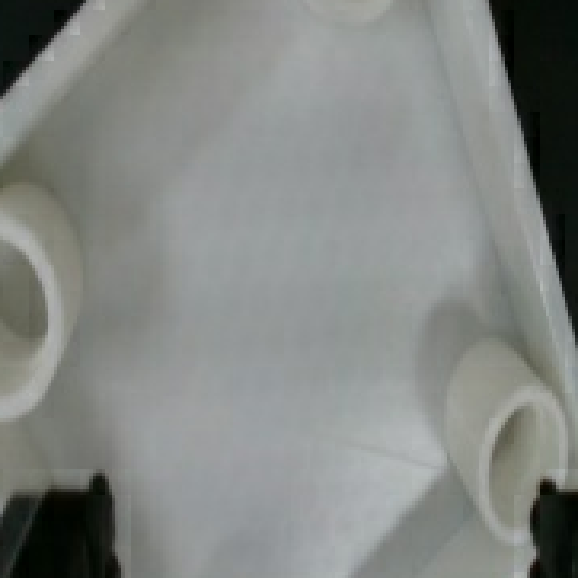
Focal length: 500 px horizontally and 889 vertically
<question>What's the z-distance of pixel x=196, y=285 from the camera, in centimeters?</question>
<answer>It's 16.6cm away.</answer>
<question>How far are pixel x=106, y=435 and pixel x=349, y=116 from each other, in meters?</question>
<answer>It comes to 0.100m.</answer>
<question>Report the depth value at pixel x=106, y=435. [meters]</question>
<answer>That's 0.169m.</answer>
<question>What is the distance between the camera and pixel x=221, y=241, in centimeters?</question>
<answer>Roughly 16.5cm from the viewpoint.</answer>
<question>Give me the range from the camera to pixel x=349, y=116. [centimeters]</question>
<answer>I'd say 16.6cm.</answer>
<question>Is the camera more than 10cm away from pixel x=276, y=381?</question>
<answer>yes</answer>
